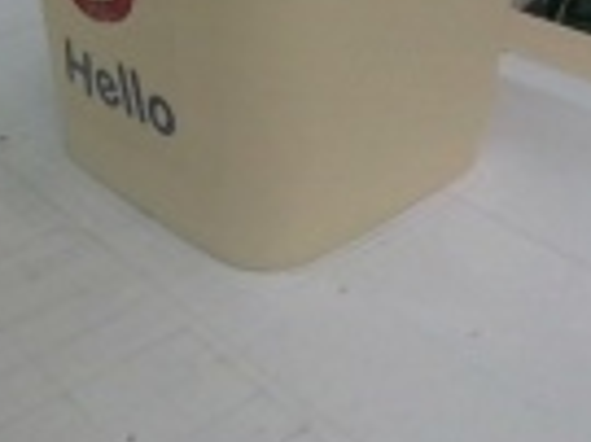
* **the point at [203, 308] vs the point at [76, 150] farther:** point at [76, 150]
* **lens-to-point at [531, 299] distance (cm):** 34
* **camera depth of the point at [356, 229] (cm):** 37
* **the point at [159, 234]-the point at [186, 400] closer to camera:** point at [186, 400]
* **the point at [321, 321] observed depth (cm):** 33
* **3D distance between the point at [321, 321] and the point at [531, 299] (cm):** 7
